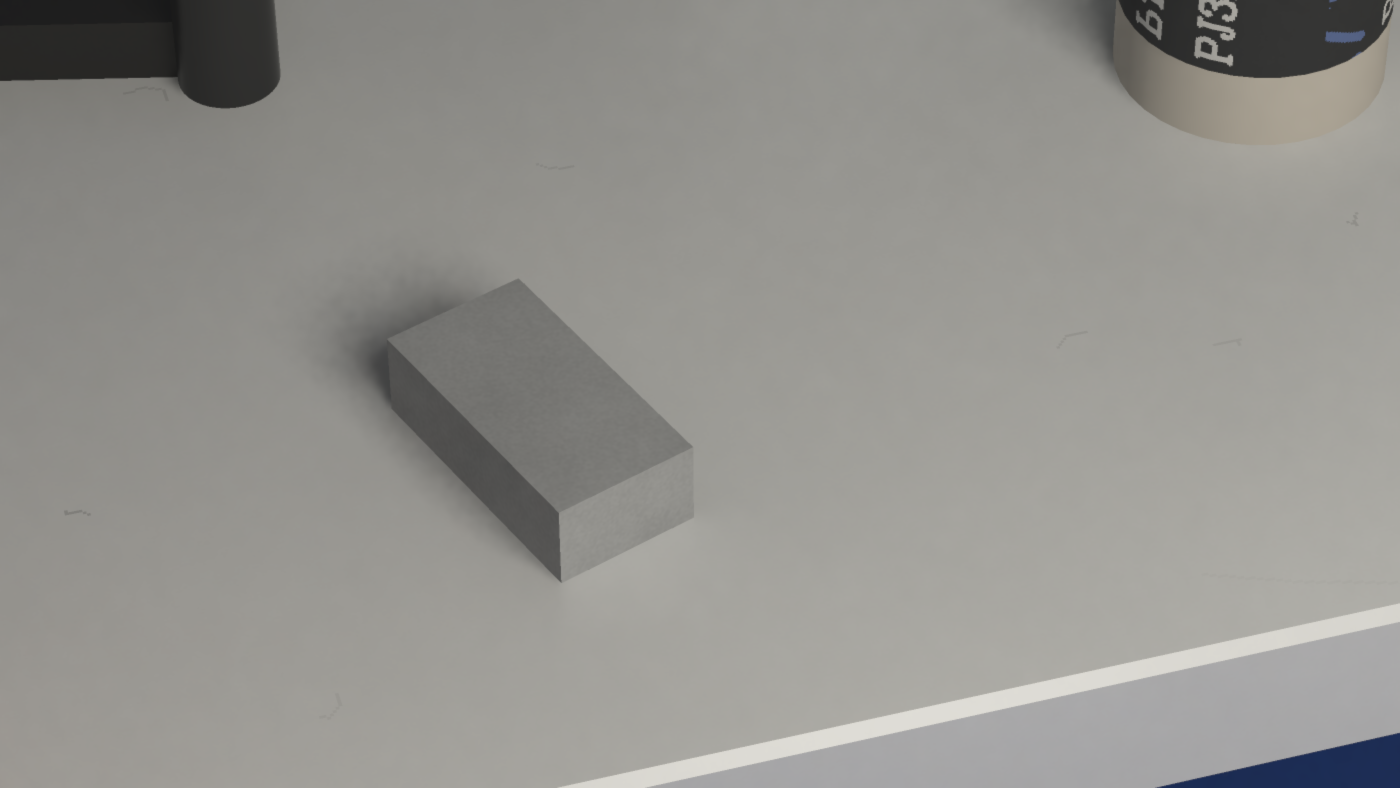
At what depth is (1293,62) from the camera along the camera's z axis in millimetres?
800

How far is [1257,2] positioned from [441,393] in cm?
15.8

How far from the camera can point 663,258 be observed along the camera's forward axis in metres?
0.791

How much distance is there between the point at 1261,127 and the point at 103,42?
0.666 ft

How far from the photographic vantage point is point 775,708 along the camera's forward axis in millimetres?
714

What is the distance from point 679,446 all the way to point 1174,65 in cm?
13.0

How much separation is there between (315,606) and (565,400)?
0.170ft

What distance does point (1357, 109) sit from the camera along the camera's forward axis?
2.678 feet

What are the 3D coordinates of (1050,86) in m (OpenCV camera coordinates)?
(0.062, -0.054, 0.824)

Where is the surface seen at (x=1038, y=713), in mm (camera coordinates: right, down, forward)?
(52, 49, 719)

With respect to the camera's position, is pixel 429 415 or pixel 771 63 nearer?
pixel 429 415

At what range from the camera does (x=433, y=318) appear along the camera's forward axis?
2.483ft

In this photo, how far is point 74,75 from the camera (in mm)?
827

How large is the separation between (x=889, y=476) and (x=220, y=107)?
0.148 m

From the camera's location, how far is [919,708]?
71.4 centimetres

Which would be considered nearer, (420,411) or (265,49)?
(420,411)

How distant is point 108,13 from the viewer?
2.694ft

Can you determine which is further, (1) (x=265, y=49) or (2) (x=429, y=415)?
(1) (x=265, y=49)

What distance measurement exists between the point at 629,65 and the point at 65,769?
7.42 inches

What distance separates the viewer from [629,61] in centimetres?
83.0

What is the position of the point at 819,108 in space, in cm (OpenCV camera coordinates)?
(2.1, -5.0, 82.0)
